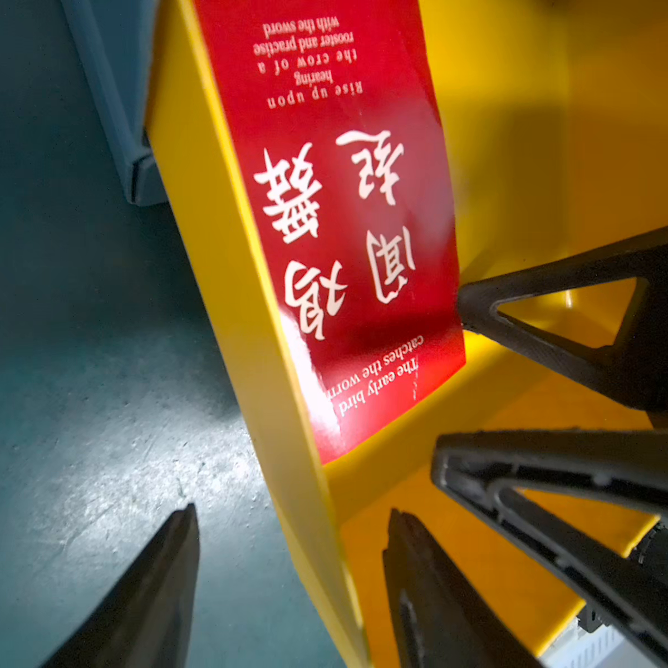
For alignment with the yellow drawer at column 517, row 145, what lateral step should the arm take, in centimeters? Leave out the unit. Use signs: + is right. 9.6
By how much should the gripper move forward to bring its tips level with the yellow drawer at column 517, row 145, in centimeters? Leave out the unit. 11.3
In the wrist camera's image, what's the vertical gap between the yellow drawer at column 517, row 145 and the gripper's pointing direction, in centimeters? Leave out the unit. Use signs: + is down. -7.9
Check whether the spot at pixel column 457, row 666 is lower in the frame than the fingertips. yes
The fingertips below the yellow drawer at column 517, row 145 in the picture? yes
